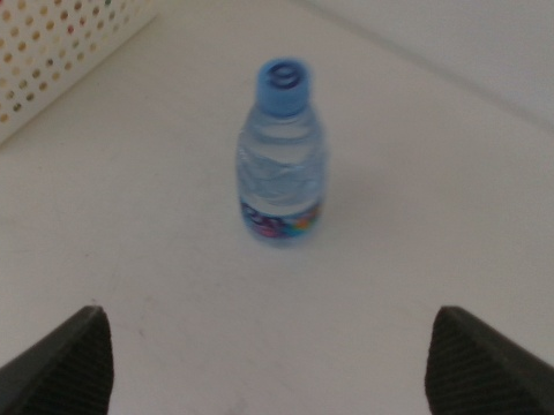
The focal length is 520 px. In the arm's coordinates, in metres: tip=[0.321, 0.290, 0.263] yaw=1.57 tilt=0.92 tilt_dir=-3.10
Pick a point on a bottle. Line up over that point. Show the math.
Bottle: pixel (281, 150)
Where the gripper would land: below the image
Error right in the image ≈ 0.009 m
Error up in the image ≈ 0.157 m
Image right, in the arm's axes = (cos(yaw), sin(yaw)) = (cos(1.57), sin(1.57)) = (0.001, 1.000)
Image up, in the arm's axes = (-sin(yaw), cos(yaw)) = (-1.000, 0.001)
Move = error right · image right + error up · image up = 0.009 · (0.001, 1.000) + 0.157 · (-1.000, 0.001) = (-0.157, 0.009) m
New position = tip + move = (0.321, 0.290) + (-0.157, 0.009) = (0.164, 0.299) m
Length of the move = √((-0.157)² + 0.009²) = 0.157 m
Lined up already (within 0.02 m)? 0.157 ≥ 0.02, so no
